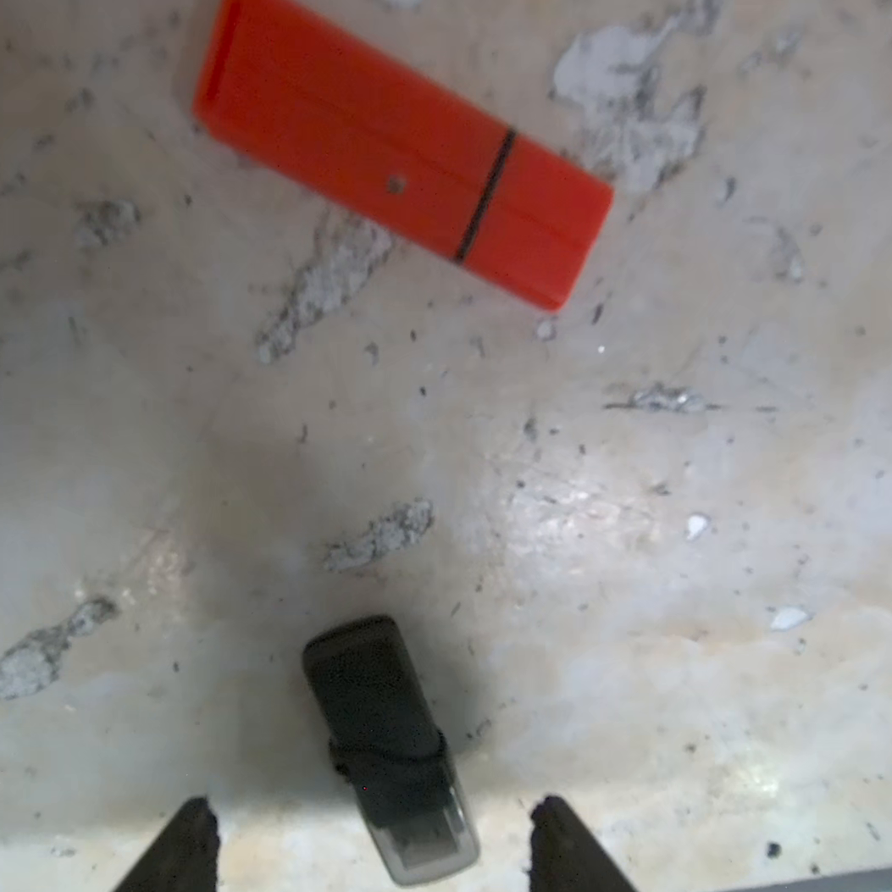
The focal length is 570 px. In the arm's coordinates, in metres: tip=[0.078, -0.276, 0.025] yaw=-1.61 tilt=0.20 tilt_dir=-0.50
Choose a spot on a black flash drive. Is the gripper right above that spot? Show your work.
Black flash drive: at (371, 697)
Going straight down, the gripper lands at: (383, 774)
Gap right in the picture ≈ -0.002 m
Gap up in the picture ≈ 0.015 m
Picture right, in the arm's axes = (cos(yaw), sin(yaw)) = (cos(-1.61), sin(-1.61)) = (-0.039, -0.999)
Picture up, in the arm's axes = (-sin(yaw), cos(yaw)) = (0.999, -0.039)
Move = gap right × picture right + gap up × picture up = -0.002 × (-0.039, -0.999) + 0.015 × (0.999, -0.039) = (0.015, 0.001) m
Target = tip + move = (0.078, -0.276) + (0.015, 0.001) = (0.093, -0.275) m
Distance to move = √(0.015² + 0.001²) = 0.015 m
Lined up (within 0.02 m)? 0.015 < 0.02, so yes
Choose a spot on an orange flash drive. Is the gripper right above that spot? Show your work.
Orange flash drive: at (403, 150)
Going straight down, the gripper lands at: (383, 774)
Gap right in the picture ≈ 0.003 m
Gap up in the picture ≈ 0.095 m
Picture right, in the arm's axes = (cos(yaw), sin(yaw)) = (cos(-1.61), sin(-1.61)) = (-0.039, -0.999)
Picture up, in the arm's axes = (-sin(yaw), cos(yaw)) = (0.999, -0.039)
Move = gap right × picture right + gap up × picture up = 0.003 × (-0.039, -0.999) + 0.095 × (0.999, -0.039) = (0.095, -0.007) m
Target = tip + move = (0.078, -0.276) + (0.095, -0.007) = (0.173, -0.283) m
Distance to move = √(0.095² + (-0.007)²) = 0.095 m
Lined up (within 0.02 m)? 0.095 ≥ 0.02, so no
